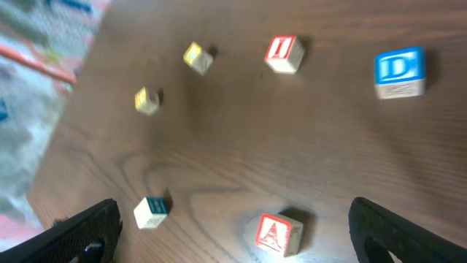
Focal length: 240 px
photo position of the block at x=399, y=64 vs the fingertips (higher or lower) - higher
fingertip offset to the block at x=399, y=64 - 132 mm right; 41 mm up; 120 mm forward
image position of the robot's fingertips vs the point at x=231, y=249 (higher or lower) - higher
